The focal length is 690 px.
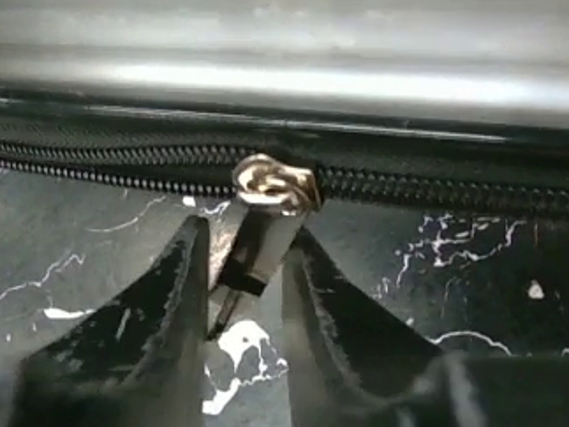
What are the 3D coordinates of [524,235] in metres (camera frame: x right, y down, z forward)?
(0.074, 0.006, 0.218)

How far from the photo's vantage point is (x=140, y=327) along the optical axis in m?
0.093

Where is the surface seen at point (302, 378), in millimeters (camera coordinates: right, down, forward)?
(3, 27, 115)

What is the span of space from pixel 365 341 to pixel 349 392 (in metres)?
0.020

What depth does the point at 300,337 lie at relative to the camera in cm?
11.2

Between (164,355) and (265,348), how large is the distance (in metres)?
0.163

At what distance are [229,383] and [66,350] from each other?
0.171m

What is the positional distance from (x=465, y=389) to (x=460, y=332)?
0.612ft

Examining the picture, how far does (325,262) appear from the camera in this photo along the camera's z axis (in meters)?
0.122

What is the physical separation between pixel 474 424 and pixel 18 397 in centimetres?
2.6

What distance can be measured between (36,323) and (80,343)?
21.5 cm

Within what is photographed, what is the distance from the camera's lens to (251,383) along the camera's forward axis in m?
0.245

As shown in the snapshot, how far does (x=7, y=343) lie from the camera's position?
0.947ft

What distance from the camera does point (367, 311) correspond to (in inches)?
3.89

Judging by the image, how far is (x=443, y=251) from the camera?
226 millimetres

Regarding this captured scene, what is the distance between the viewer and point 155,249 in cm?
26.7

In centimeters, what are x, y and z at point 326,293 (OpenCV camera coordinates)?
(0.6, 1.2, 10.6)

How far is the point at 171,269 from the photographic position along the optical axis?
0.116 meters
